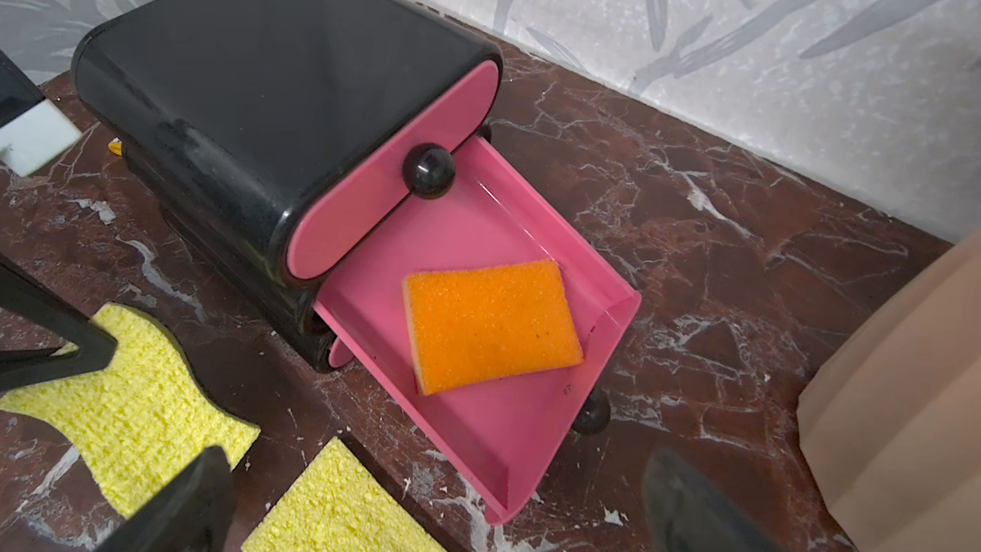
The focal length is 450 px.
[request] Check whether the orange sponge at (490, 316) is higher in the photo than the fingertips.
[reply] Yes.
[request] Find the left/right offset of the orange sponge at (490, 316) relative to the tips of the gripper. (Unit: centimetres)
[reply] Looks like 3.6 centimetres right.
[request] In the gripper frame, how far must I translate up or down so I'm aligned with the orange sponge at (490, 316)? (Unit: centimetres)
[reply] The gripper should go 10.5 centimetres down.
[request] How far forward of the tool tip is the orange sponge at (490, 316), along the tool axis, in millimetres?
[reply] About 178 millimetres, forward only.
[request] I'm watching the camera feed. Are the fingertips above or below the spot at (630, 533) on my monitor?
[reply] The fingertips appear above the spot at (630, 533) in the photo.
